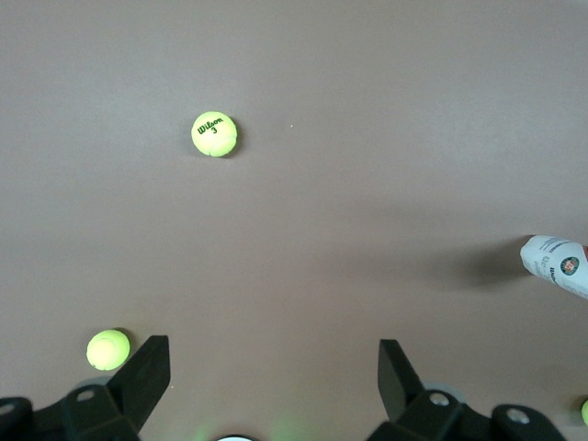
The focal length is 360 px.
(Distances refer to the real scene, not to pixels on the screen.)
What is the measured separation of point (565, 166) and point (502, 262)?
0.638 feet

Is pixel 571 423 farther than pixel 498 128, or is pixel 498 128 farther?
pixel 571 423

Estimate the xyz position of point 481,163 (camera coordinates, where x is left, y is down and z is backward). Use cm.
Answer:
(-31.6, -10.5, -60.5)

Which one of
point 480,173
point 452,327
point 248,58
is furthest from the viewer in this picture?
point 452,327

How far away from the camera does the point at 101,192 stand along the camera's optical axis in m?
0.604

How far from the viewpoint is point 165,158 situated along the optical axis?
1.955 ft

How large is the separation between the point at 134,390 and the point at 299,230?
19.98 inches

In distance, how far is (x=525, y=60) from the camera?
22.67 inches

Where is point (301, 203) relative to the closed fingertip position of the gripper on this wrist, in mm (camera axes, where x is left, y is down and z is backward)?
(-19, -98, -449)

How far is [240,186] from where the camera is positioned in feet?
1.989

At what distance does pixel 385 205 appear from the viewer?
61.6cm

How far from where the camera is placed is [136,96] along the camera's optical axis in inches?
22.71

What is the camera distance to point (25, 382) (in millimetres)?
666

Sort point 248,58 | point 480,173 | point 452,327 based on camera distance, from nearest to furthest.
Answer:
point 248,58 < point 480,173 < point 452,327

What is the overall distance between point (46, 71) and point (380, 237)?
61.5 cm

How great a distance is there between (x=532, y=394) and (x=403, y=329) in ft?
0.971

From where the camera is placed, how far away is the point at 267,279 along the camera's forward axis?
2.089 ft

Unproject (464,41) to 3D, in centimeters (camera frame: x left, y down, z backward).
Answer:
(-27.0, -29.5, -56.9)

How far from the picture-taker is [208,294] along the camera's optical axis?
2.100 feet

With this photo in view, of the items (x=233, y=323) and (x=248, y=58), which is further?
(x=233, y=323)

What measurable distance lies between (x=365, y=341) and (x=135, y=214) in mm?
471

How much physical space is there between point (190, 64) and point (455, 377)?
735 mm

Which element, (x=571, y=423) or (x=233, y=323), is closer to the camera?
(x=233, y=323)

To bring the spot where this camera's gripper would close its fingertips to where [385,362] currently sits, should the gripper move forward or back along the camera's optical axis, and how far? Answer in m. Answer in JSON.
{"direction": "back", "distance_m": 0.022}

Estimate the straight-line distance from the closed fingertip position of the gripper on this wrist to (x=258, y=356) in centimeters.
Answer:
53.7

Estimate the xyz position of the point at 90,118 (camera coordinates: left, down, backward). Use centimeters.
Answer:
(34.0, -17.5, -58.2)

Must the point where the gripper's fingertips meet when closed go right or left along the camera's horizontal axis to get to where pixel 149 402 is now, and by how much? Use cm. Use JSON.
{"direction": "left", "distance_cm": 4.4}
